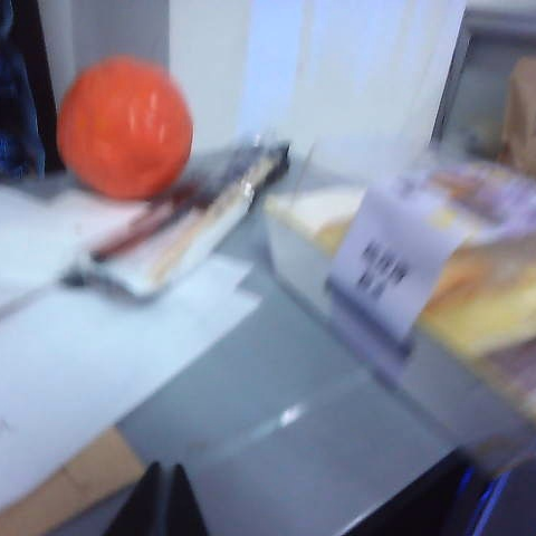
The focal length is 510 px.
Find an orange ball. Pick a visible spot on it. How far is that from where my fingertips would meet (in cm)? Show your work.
Where the fingertips would meet: pixel (166, 472), depth ≈ 9.5 cm
Orange ball: pixel (123, 117), depth ≈ 26.4 cm
Ahead = object depth - fingertip depth = 26.4 - 9.5 = 16.9 cm
Right of the fingertips ≈ -3.9 cm
Down from the fingertips ≈ -11.7 cm
Total distance = √(ahead² + right² + down²) = √(16.9² + (-3.9)² + (-11.7)²) = 20.9 cm
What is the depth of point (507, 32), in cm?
94.9
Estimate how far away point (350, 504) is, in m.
0.138
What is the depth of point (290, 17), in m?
0.582
